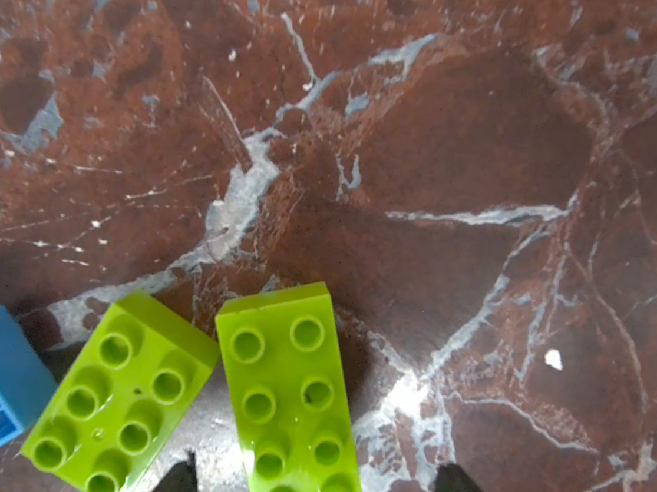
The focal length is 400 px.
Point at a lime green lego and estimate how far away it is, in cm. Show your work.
Pixel: (146, 361)
Edges: (71, 367), (171, 432)
Size in the image = sqrt((171 - 71)^2 + (432 - 367)^2) = 119 px
Physical size: about 3.1 cm
Depth = focal length * physical size / size in the image = 400 * 3.1 / 119 = 10.4 cm
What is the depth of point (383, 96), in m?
0.12
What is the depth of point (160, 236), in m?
0.12
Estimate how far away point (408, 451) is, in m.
0.14
